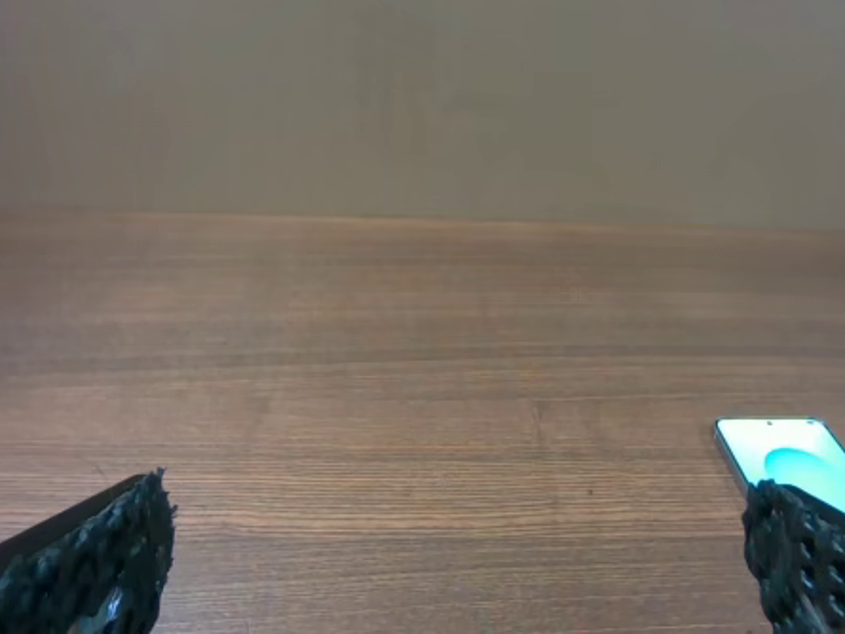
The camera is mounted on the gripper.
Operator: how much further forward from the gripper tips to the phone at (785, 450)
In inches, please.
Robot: 8.1 inches.
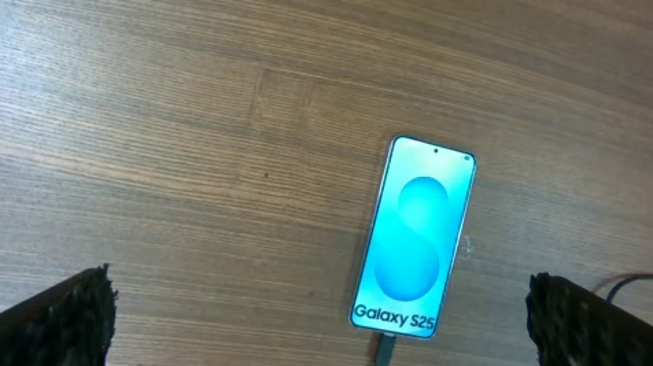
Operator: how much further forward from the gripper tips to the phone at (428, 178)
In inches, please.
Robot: 8.6 inches.
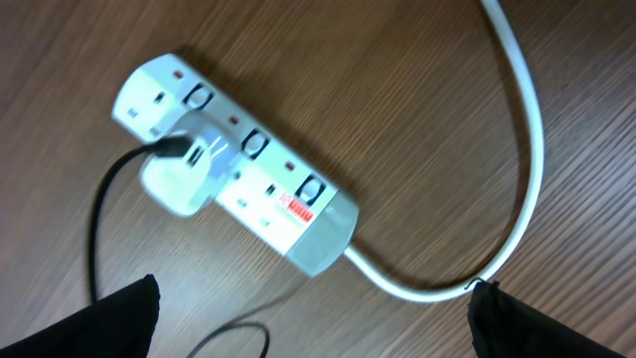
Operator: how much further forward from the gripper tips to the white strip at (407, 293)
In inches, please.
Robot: 5.0 inches.
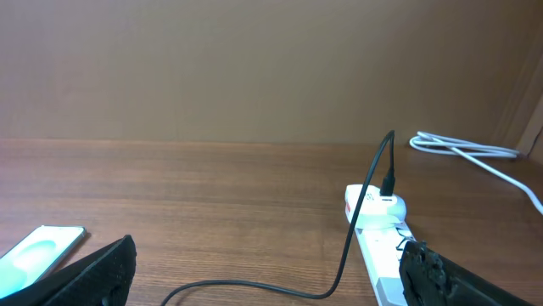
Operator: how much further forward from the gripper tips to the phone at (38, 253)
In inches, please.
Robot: 6.7 inches.
